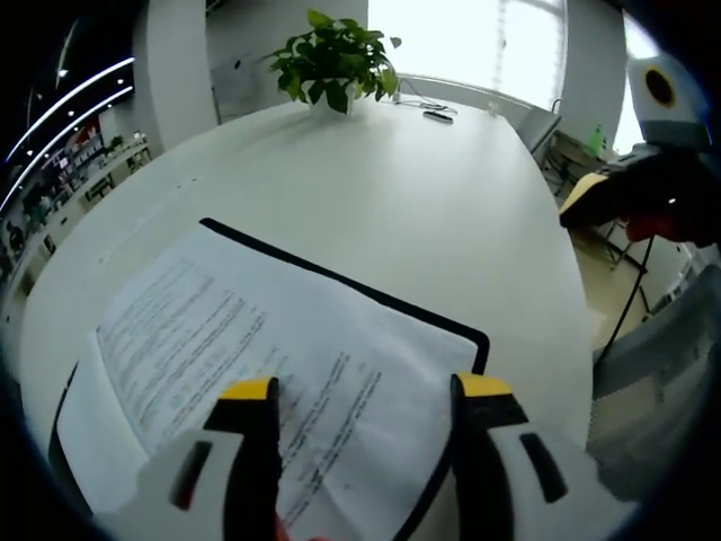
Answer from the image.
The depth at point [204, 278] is 16.8cm.
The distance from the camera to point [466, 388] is 8.5cm.
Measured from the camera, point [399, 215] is 23.8cm away.
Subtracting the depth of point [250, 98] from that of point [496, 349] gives -198.1cm.
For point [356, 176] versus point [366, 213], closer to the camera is point [366, 213].
